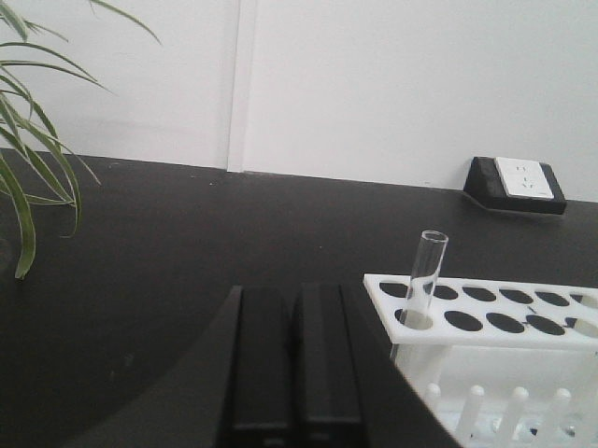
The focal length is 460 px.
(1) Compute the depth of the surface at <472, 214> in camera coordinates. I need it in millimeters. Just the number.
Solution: 759
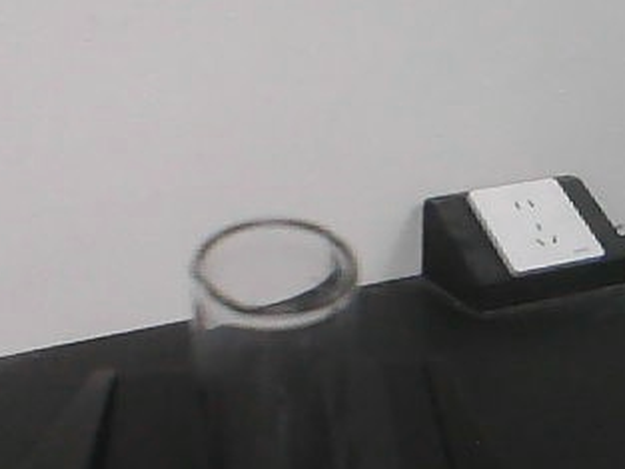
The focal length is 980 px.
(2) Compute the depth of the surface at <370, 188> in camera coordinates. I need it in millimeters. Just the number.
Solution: 807
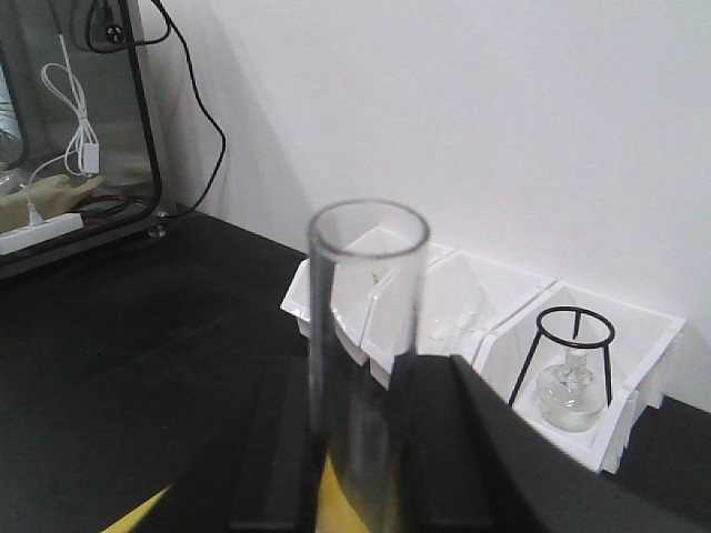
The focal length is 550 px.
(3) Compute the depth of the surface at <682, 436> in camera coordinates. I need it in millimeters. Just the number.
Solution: 627
